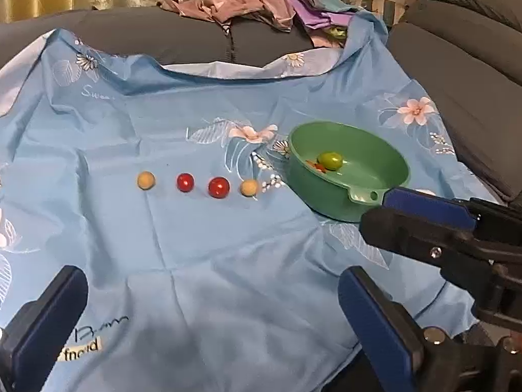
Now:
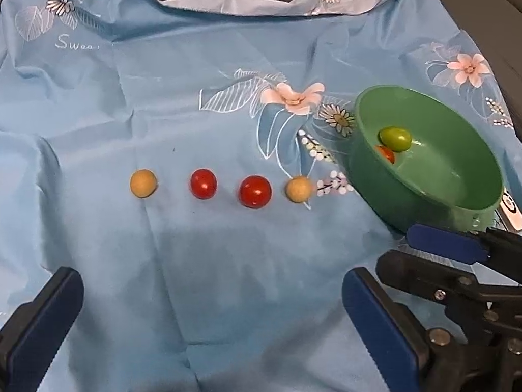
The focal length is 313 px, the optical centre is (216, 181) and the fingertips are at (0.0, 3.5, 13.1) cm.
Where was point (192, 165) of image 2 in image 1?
[178, 171]
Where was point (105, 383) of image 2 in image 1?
[112, 279]
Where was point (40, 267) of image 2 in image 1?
[77, 215]
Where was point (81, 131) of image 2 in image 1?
[104, 147]
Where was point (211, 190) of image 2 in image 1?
[190, 186]
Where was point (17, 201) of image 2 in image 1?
[58, 183]
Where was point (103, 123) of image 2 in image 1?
[119, 144]
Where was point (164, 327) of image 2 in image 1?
[154, 258]
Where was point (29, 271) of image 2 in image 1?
[66, 225]
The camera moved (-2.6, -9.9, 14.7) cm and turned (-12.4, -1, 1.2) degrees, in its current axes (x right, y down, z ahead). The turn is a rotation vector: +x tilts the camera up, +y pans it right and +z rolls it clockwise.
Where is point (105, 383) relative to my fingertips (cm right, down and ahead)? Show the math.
Same point in image 1: (112, 279)
Lens distortion: too large to triangulate
Estimated depth ≈ 17.4 cm
Right of the camera ≈ -7.7 cm
Down from the camera ≈ 14.0 cm
Offset = (right, down, depth) − fingertips = (-7.7, 14.0, 17.4) − (0.0, 3.5, 13.1) = (-7.7, 10.5, 4.3) cm
Would closing now pinch that exact spot? no
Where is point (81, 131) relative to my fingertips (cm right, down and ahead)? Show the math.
Same point in image 1: (104, 147)
Lens distortion: significant, but it mostly cancels in the depth
Corrected for the turn = (104, 147) rotated by (12.4, 1, -1.2) degrees = (104, 79)
Disparity in y = 79 − 131 = -52 px
Pixels from centre = 79 − 181 = -102 px
Depth = (focal length × move down − pixels from centre × move ahead) / disparity = (313 × (-9.9) − (-102) × 14.7) / (-52) = (-3098.7 − (-1499.4)) / (-52) = -1599.3 / (-52) = 30.8 cm
Right of the camera ≈ -14.5 cm
Down from the camera ≈ -5.3 cm
Offset = (right, down, depth) − fingertips = (-14.5, -5.3, 30.8) − (0.0, 3.5, 13.1) = (-14.5, -8.8, 17.7) cm
Would closing now pinch that exact spot? no
